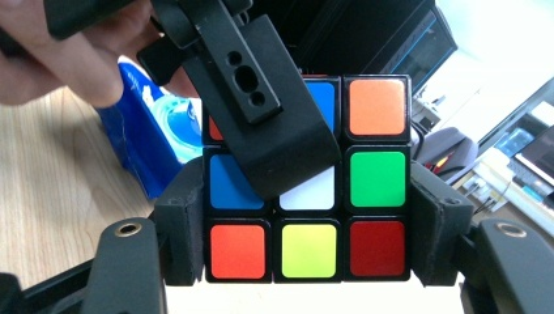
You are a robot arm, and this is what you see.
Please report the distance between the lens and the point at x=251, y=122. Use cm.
6.4 cm
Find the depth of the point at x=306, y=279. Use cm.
8.0 cm
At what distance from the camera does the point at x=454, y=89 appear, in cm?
411.5 cm
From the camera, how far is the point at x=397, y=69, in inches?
68.9 in
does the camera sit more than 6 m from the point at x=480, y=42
no
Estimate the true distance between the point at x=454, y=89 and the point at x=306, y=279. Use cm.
490.0 cm
